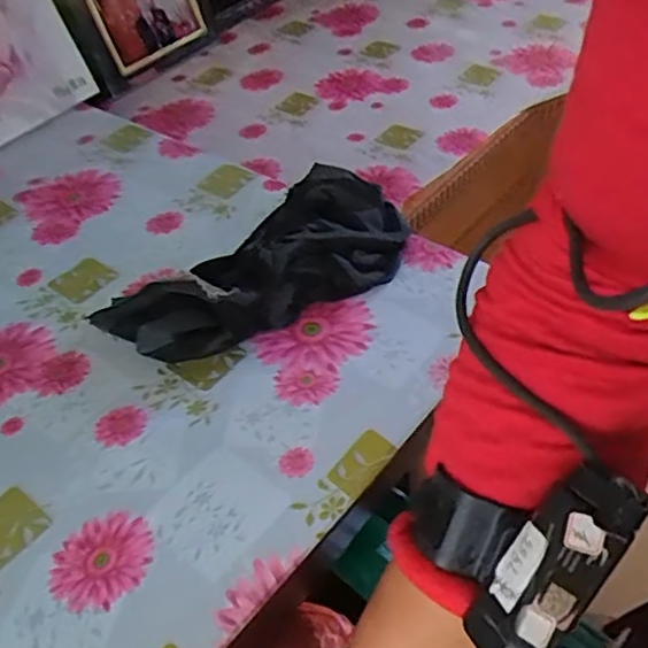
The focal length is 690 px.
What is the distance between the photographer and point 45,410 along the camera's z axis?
1.384 feet

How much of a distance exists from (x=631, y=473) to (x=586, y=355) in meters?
0.055

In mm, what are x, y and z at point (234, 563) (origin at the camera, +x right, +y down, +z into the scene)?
(-44, 119, 343)

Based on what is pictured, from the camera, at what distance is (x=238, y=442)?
0.393m

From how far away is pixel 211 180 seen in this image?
1.904 feet

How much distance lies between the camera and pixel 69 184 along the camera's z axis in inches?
23.44

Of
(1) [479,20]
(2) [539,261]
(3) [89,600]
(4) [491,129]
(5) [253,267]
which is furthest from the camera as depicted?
(1) [479,20]

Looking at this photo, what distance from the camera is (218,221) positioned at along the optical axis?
1.805 feet

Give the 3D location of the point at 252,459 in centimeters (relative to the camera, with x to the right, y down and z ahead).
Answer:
(-4.0, 7.6, 38.5)

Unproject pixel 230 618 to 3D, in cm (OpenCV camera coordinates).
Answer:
(-4.4, 14.0, 32.6)

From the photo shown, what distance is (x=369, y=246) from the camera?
47.2 centimetres

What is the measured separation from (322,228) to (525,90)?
0.380 m

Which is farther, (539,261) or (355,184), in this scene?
(355,184)

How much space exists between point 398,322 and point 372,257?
0.165 ft

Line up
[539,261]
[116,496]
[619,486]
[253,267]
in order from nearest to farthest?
1. [619,486]
2. [539,261]
3. [116,496]
4. [253,267]

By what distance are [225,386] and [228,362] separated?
1.8 centimetres

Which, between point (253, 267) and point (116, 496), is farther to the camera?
point (253, 267)

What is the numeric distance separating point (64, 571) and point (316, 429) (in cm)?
15.0

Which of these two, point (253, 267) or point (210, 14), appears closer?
point (253, 267)

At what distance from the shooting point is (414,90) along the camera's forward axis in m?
0.764

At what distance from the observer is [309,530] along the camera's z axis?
355 millimetres

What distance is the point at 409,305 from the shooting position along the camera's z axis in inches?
18.11

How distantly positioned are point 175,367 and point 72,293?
0.118m
